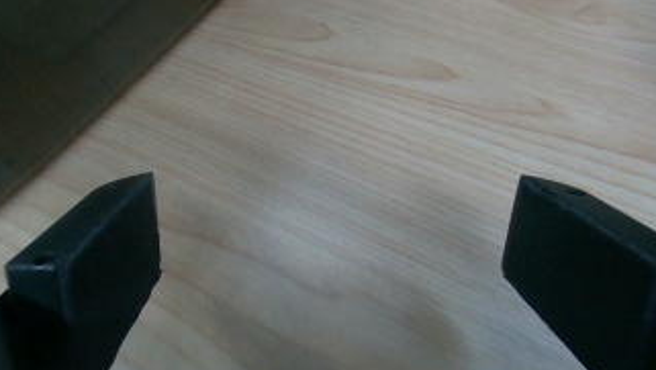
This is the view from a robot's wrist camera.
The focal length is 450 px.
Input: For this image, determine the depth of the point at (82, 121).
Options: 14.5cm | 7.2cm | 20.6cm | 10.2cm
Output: 14.5cm
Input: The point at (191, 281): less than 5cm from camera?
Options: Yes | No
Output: No
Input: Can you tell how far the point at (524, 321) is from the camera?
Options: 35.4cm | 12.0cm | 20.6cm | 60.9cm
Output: 12.0cm
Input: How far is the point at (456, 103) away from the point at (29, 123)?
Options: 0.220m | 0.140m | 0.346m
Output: 0.140m
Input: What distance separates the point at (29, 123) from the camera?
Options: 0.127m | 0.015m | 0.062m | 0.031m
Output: 0.127m
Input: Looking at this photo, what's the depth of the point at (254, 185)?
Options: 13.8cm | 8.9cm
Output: 13.8cm
